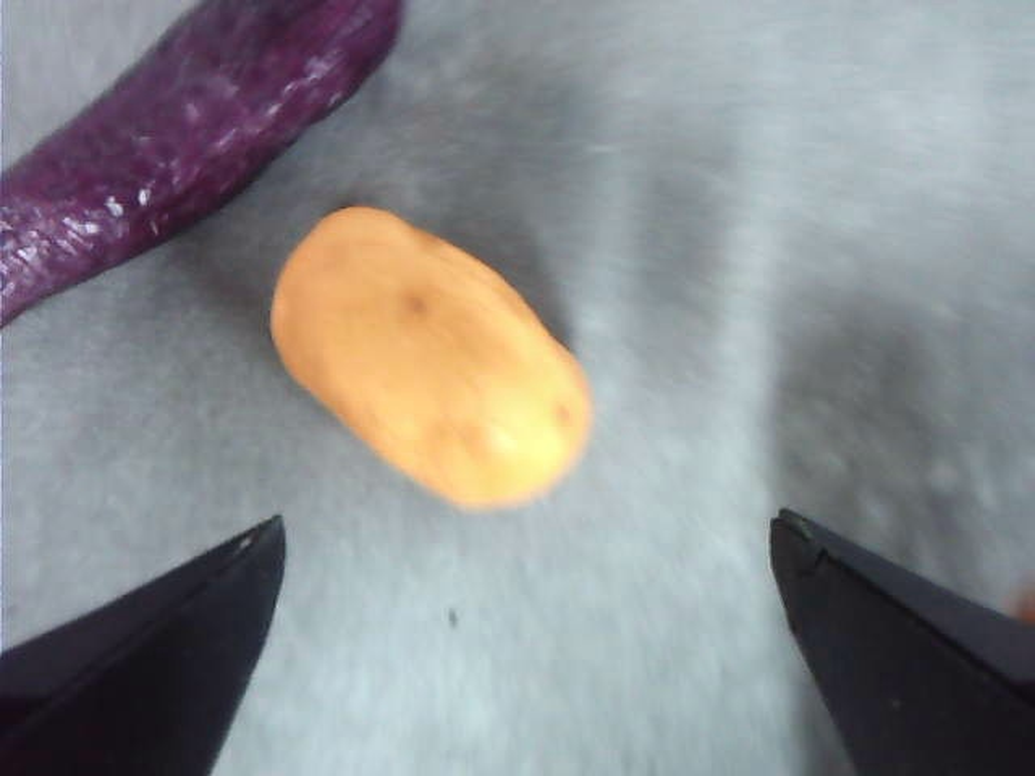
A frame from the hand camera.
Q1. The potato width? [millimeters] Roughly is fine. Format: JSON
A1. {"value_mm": 57}

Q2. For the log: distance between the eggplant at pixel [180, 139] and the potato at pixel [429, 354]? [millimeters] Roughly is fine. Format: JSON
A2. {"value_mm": 89}

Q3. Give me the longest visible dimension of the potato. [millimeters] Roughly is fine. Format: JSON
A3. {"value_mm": 97}

